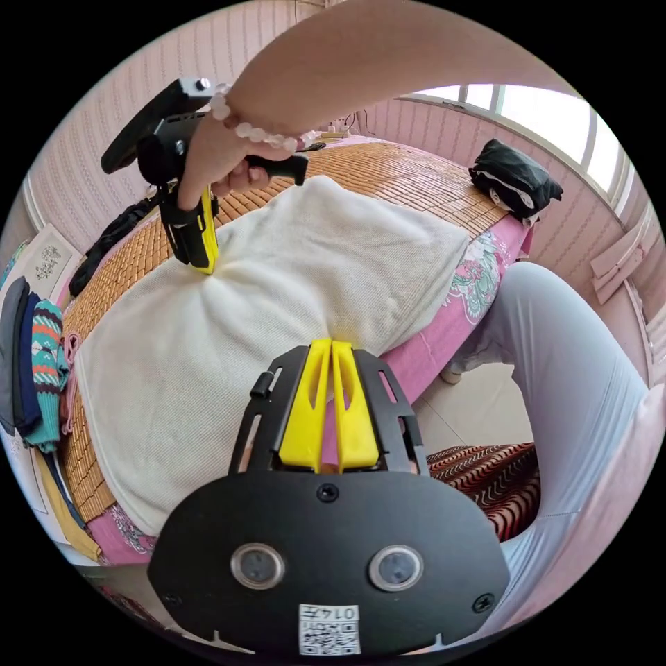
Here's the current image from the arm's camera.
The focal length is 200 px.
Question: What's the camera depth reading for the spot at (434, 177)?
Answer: 460 mm

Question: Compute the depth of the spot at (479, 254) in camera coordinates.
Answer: 280 mm

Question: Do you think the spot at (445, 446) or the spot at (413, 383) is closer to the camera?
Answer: the spot at (413, 383)

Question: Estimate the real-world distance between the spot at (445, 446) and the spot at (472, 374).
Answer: 317 mm

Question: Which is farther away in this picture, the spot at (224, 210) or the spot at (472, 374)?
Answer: the spot at (472, 374)

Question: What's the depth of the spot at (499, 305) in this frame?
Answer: 278 mm

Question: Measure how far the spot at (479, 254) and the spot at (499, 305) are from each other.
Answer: 99 mm

